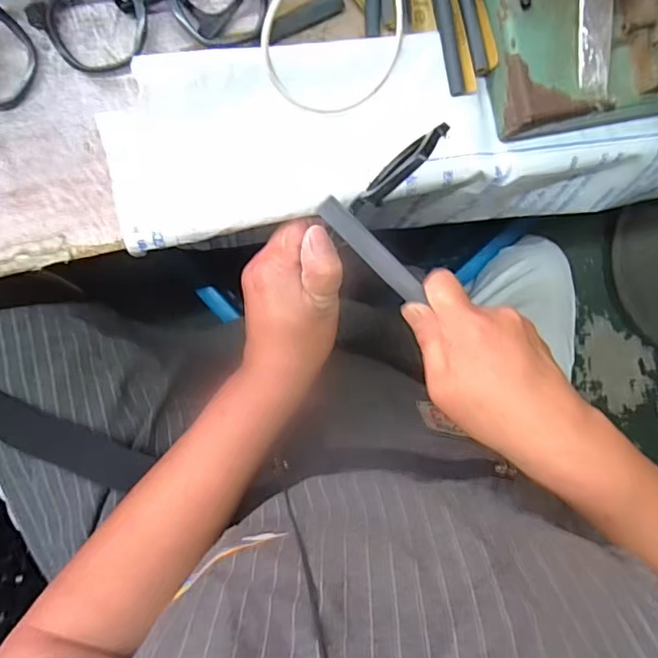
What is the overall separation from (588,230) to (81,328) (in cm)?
102.6

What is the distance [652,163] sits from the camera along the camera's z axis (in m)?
0.37

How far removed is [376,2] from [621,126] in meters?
0.19

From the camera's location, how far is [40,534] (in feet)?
1.39

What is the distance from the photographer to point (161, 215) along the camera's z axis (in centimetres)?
31.8

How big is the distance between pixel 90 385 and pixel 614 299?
1085 mm

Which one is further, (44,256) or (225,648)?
(44,256)

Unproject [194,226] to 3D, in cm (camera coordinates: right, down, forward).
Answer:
(-8.0, -6.2, 32.3)

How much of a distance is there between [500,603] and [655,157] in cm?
32.5

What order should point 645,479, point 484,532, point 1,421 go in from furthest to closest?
1. point 1,421
2. point 645,479
3. point 484,532

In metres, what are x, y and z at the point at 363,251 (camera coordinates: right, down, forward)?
(0.020, -0.046, 0.307)

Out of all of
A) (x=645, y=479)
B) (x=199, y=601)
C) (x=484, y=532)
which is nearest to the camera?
(x=199, y=601)

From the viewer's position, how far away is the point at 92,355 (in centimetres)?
45.7

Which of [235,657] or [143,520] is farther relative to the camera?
[143,520]

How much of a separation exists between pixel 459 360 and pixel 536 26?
0.659 feet

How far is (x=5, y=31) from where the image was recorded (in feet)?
0.98

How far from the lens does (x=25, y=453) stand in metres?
0.42

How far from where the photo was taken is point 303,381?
327mm

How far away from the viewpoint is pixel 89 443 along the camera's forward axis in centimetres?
41.9

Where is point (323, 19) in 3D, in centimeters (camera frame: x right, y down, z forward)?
(-0.3, -19.2, 31.8)

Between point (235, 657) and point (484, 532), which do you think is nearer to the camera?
point (235, 657)

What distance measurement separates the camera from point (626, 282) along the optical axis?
1.13 meters

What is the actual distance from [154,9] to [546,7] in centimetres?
23.0
